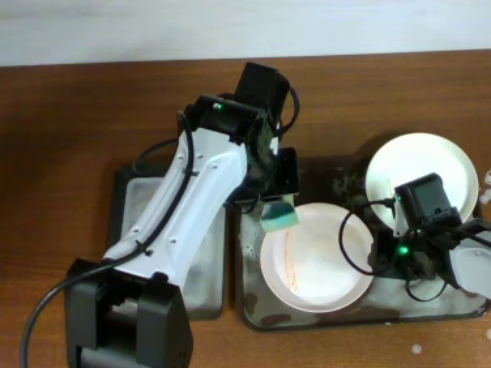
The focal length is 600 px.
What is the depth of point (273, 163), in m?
0.75
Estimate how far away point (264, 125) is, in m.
0.63
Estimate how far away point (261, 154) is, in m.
0.65
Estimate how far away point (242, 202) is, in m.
0.79
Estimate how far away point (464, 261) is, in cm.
64.6
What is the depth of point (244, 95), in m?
0.68
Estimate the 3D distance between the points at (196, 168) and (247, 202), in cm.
23.3
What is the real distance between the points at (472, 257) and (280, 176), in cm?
28.0
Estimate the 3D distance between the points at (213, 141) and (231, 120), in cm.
3.4
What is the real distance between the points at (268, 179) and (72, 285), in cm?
31.8
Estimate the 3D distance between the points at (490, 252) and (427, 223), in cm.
12.9
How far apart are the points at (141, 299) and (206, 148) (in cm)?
17.4
